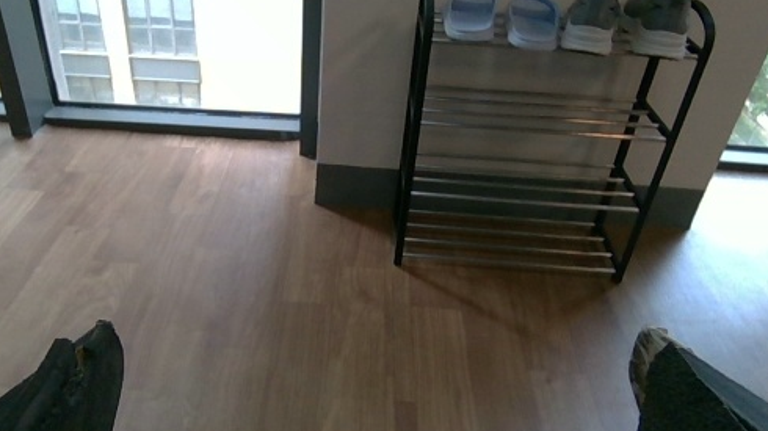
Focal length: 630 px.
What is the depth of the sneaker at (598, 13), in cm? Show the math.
Actual size ≈ 8.2 cm
Edge pixels: (570, 8), (619, 18)
Apparent size = sqrt((619 - 570)^2 + (18 - 8)^2) = 50 px
Depth = focal length * actual size / apparent size = 630 * 8.2 / 50 = 103.3 cm
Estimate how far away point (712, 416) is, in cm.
8.1
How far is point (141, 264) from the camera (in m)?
1.261
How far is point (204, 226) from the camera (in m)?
1.374
